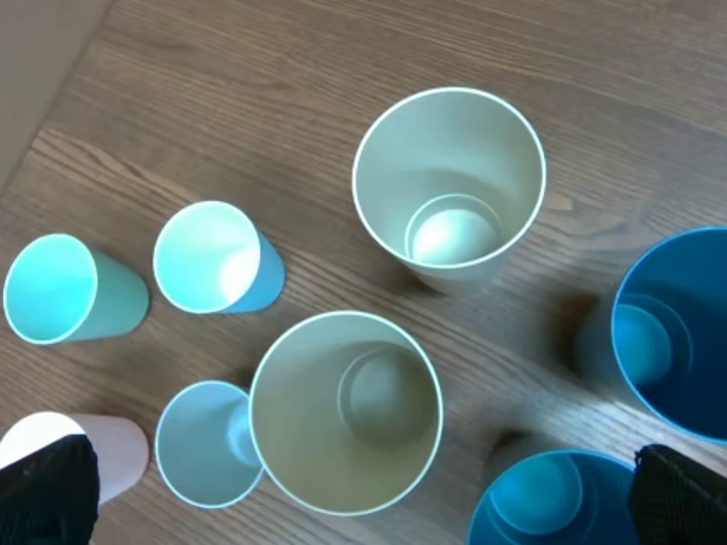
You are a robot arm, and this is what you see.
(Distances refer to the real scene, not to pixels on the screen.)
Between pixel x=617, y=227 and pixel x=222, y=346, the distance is 31.7 cm.
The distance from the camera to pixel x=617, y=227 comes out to 39.7 cm.
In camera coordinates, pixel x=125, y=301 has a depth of 42.4 cm.
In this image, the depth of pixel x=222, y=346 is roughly 44.1 cm.
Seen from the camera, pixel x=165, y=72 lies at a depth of 50.0 cm.
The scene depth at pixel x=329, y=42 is 47.2 cm.
